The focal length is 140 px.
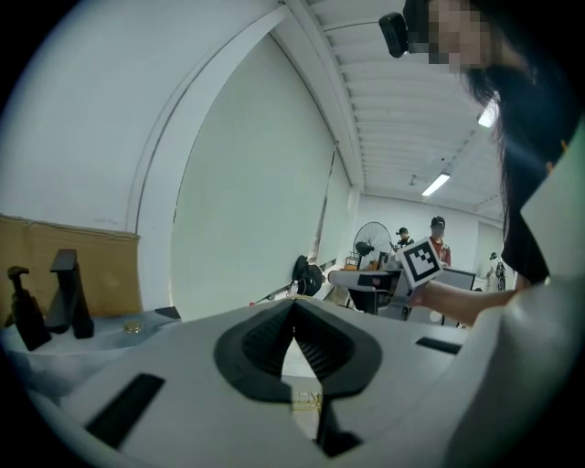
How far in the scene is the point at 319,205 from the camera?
1.746 meters

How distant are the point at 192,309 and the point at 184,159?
2.131 ft

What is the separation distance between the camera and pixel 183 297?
0.481 meters

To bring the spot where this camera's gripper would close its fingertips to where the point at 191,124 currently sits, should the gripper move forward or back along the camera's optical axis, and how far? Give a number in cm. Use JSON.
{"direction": "forward", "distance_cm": 16.6}

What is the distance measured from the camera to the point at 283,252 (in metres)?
1.226

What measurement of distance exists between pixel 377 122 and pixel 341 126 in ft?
1.867

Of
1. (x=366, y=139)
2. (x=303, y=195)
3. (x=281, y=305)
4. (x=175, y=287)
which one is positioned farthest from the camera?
(x=366, y=139)

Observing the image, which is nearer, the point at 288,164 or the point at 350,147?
the point at 288,164

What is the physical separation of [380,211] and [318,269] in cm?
295.8

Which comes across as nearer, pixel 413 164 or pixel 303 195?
pixel 303 195

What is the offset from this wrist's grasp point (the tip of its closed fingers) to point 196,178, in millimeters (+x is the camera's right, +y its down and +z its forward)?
(-407, -270, 368)

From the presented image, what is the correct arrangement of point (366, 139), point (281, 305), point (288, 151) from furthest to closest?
point (366, 139) → point (288, 151) → point (281, 305)

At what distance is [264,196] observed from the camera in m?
0.884

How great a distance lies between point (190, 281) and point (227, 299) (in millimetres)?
293

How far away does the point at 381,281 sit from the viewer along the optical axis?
200 millimetres

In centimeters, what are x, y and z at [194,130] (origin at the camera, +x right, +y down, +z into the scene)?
(-28.1, -28.8, 28.8)

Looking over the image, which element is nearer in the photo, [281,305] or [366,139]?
[281,305]

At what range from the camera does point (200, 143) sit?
0.451 metres

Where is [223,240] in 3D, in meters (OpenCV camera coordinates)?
(-0.359, 0.051, 0.666)

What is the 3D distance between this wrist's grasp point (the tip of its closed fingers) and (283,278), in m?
1.275

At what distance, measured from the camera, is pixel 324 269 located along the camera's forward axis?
2.570 meters

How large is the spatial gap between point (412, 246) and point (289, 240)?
1.113 metres

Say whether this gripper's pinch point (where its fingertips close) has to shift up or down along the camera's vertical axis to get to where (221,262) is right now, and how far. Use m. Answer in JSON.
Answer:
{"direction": "down", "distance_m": 0.116}

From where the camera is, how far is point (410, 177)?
8.085ft

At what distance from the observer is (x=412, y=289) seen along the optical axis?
0.159 m

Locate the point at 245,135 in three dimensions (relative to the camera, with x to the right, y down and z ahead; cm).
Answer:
(-25.9, -52.2, 64.2)

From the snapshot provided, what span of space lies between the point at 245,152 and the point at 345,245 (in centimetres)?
314.7
